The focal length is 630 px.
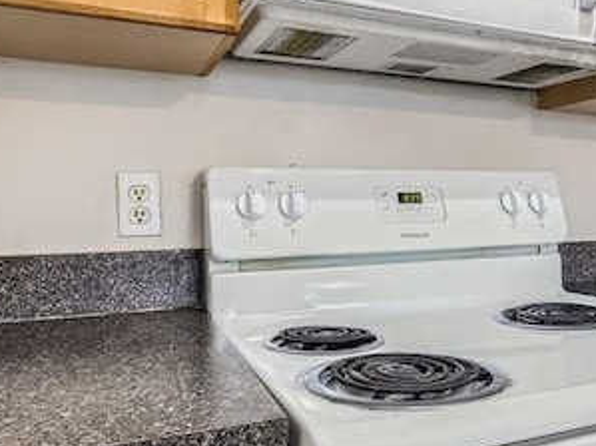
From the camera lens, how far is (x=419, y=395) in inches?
26.7

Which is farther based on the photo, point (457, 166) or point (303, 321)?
point (457, 166)

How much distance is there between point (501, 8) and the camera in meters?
1.00

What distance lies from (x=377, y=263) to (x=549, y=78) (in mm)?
567

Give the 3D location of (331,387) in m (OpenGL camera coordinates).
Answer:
(0.04, -0.19, -0.72)

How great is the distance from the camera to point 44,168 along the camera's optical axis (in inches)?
45.1

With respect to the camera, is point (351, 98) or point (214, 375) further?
point (351, 98)

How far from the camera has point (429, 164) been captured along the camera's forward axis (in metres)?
1.37

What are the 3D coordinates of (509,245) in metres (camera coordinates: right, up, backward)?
(0.46, -0.05, -1.31)

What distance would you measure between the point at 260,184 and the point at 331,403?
564 mm

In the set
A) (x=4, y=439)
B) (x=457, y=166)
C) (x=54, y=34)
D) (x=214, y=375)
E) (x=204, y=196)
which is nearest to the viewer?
(x=4, y=439)

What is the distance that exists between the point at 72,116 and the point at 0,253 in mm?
260

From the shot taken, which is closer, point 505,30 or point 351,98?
point 505,30

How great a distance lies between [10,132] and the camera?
3.71 ft

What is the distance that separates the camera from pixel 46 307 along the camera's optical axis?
1133 millimetres

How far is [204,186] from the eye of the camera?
3.86 ft

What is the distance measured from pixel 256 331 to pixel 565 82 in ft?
2.90

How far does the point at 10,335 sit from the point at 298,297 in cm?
46

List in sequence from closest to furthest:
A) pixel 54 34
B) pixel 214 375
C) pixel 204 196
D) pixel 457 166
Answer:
pixel 214 375, pixel 54 34, pixel 204 196, pixel 457 166

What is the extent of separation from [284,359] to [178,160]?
1.64ft

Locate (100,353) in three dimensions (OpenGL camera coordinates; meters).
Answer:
(-0.26, -0.17, -0.89)

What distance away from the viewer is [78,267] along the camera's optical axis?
1.15 metres

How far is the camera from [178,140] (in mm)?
1211
